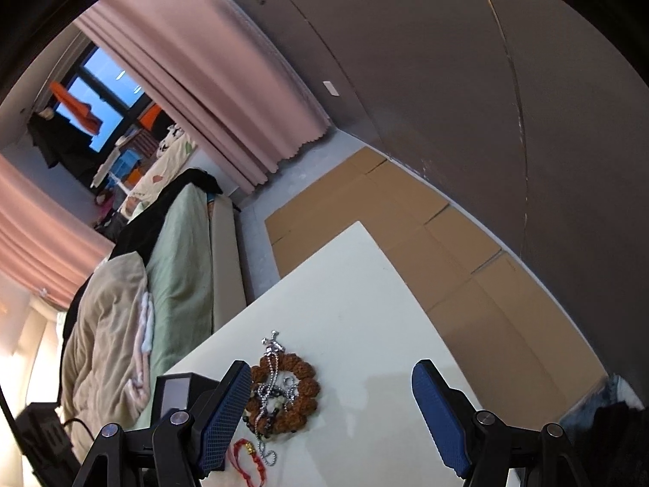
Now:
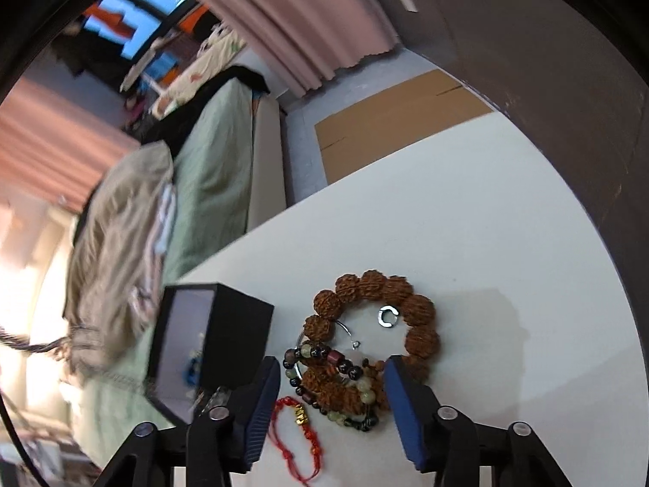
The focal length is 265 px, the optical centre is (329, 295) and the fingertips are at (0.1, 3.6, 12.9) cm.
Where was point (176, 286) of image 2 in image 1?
[164, 376]
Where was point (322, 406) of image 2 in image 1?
[265, 440]
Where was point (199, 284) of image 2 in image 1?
[179, 374]
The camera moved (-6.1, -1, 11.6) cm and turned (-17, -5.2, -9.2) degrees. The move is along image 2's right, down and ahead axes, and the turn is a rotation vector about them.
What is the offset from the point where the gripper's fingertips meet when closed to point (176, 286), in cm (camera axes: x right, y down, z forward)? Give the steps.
In image 1: (164, 376)
Lens distortion: too large to triangulate
Depth ~ 22.0 cm
Right of the camera ~ -14.5 cm
Down from the camera ~ -0.9 cm
From the fingertips = (right, down, depth) - fingertips = (-14.5, -0.9, 22.0) - (0.1, 3.6, 12.9) = (-14.6, -4.5, 9.1) cm
Would the fingertips close on that exact spot? no
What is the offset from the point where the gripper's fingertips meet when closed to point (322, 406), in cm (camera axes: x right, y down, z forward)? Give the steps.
In image 1: (265, 440)
Lens distortion: too large to triangulate
Depth ~ 14.4 cm
Right of the camera ~ -0.4 cm
Down from the camera ~ 6.4 cm
From the fingertips = (right, down, depth) - fingertips = (-0.4, 6.4, 14.4) - (0.1, 3.6, 12.9) = (-0.5, 2.8, 1.5) cm
Would the fingertips close on that exact spot? no
